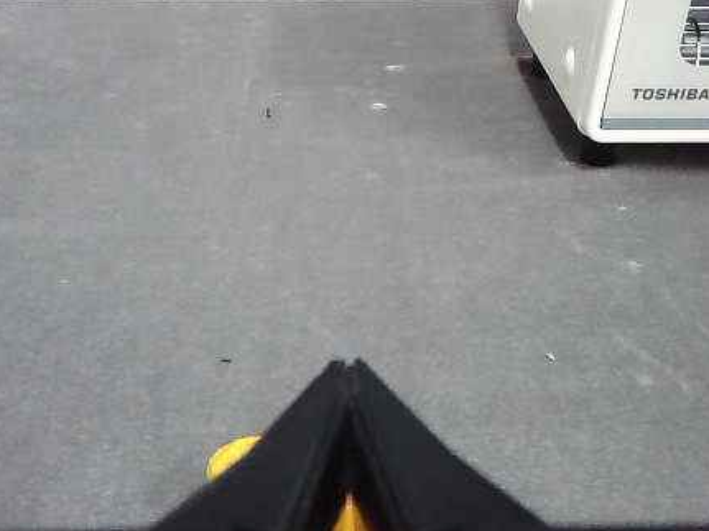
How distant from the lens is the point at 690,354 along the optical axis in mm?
311

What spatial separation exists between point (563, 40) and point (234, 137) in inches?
8.42

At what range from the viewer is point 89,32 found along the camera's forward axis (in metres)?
0.64

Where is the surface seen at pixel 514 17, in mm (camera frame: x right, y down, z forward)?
(145, -226, 674)

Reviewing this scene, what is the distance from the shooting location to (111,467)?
10.43 inches

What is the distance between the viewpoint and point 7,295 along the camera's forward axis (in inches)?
13.50

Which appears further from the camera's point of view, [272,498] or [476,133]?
[476,133]

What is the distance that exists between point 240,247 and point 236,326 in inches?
2.42

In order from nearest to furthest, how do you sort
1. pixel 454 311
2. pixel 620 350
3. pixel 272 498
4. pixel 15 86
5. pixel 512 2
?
pixel 272 498 < pixel 620 350 < pixel 454 311 < pixel 15 86 < pixel 512 2

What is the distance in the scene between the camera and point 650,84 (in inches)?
15.43

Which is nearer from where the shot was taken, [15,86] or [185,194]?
[185,194]

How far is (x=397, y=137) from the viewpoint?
0.48 metres

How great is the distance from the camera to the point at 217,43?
2.029 feet

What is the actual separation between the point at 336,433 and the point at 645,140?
1.174 ft

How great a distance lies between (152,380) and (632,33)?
11.23 inches

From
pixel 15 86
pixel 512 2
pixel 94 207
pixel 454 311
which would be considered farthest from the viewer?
pixel 512 2

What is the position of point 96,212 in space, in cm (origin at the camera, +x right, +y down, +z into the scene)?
(-13.9, -2.8, 40.1)

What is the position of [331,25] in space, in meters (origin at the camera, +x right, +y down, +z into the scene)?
(-0.021, -0.215, 0.659)

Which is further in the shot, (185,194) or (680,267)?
(185,194)

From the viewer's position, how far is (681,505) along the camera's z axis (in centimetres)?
25.3

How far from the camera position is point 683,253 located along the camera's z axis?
369 millimetres

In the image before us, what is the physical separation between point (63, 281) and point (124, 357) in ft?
0.22

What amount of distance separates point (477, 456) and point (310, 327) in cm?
9.4
